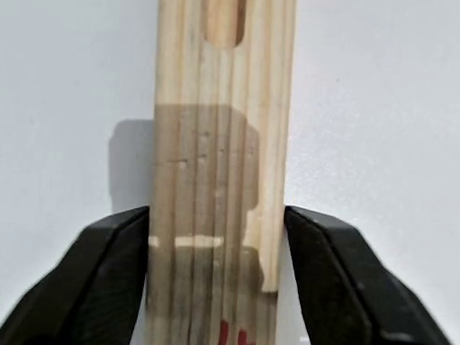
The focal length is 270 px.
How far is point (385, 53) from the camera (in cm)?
10.7
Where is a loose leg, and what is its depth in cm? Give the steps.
Pixel: (221, 126)
Opposite edges: (153, 178), (284, 183)
Size in the image = sqrt((284 - 153)^2 + (183 - 178)^2) = 131 px
Real size: about 4.1 cm
Distance from the camera = focal length * real size / size in the image = 270 * 4.1 / 131 = 8.5 cm
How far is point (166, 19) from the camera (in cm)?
8.2
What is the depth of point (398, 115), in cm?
10.7
